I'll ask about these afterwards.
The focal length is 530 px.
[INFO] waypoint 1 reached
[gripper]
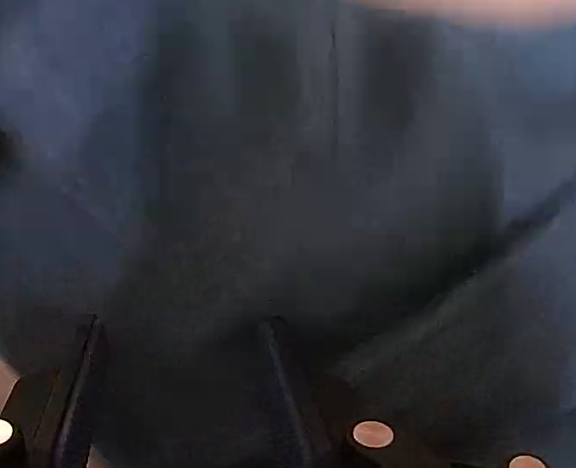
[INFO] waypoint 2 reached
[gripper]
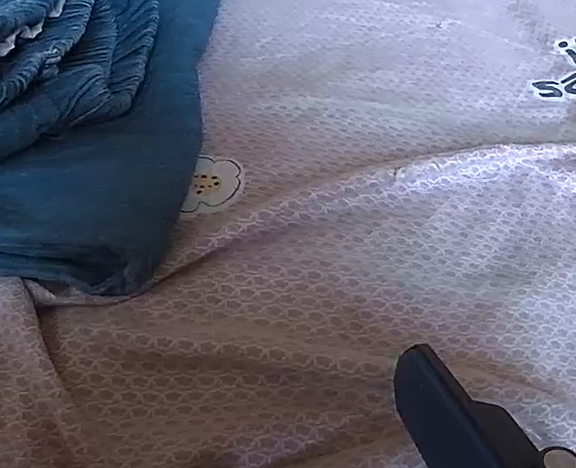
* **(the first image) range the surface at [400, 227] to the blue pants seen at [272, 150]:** 41 millimeters
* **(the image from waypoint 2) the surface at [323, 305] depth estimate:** 158 millimeters
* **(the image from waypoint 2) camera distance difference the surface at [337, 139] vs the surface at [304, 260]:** 48 millimeters
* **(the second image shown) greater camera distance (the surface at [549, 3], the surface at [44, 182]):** the surface at [549, 3]
